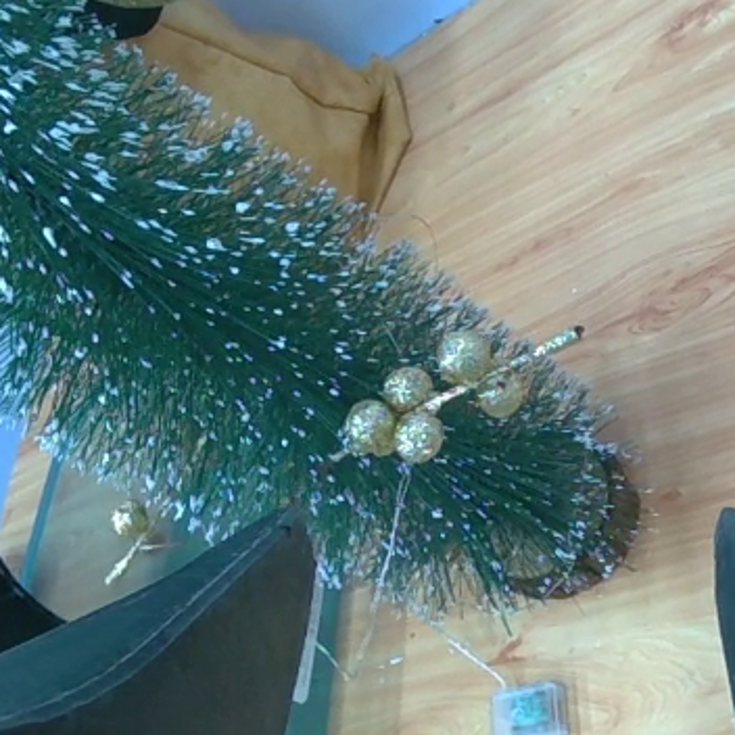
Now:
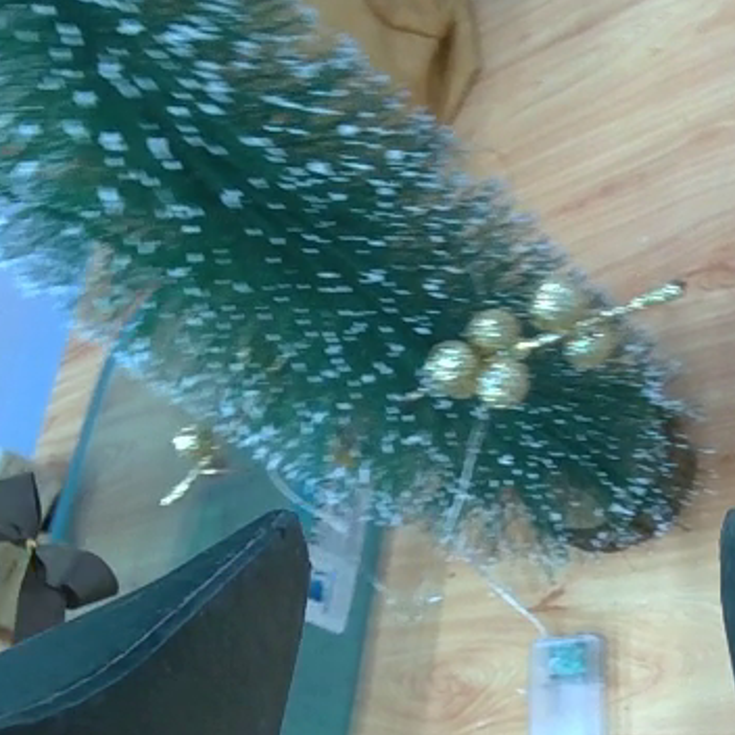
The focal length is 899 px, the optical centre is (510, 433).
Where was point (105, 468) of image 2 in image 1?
[66, 556]
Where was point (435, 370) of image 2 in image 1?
[353, 430]
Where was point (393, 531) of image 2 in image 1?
[345, 595]
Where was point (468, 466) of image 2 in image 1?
[398, 522]
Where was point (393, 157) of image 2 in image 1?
[291, 229]
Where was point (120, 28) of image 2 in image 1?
[3, 128]
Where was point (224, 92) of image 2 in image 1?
[111, 181]
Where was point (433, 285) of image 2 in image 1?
[340, 347]
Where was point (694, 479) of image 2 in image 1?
[637, 519]
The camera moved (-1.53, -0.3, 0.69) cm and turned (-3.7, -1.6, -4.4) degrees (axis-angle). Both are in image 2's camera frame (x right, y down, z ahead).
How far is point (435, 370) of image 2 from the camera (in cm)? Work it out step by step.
Match in image 1: (353, 430)
Lens distortion: small
Corrected for the turn = (353, 430) rotated by (3.7, 1.6, 4.4) degrees = (381, 361)
Shift in x = 381 − 435 = -54 px
Pixels from centre = 381 − 510 = -129 px
Depth = (focal length × move right − pixels from centre × move ahead) ÷ shift = (899 × (-1.53) − (-129) × 0.69) ÷ (-54) = (-1375.47 − (-89.01)) ÷ (-54) = -1286.46 ÷ (-54) = 23.8 cm
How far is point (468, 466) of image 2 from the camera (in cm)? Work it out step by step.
Match in image 1: (398, 522)
Lens distortion: small
Corrected for the turn = (398, 522) rotated by (3.7, 1.6, 4.4) degrees = (420, 456)
Shift in x = 420 − 468 = -48 px
Pixels from centre = 420 − 510 = -90 px
Depth = (focal length × move right − pixels from centre × move ahead) ÷ shift = (899 × (-1.53) − (-90) × 0.69) ÷ (-48) = (-1375.47 − (-62.1)) ÷ (-48) = -1313.37 ÷ (-48) = 27.4 cm
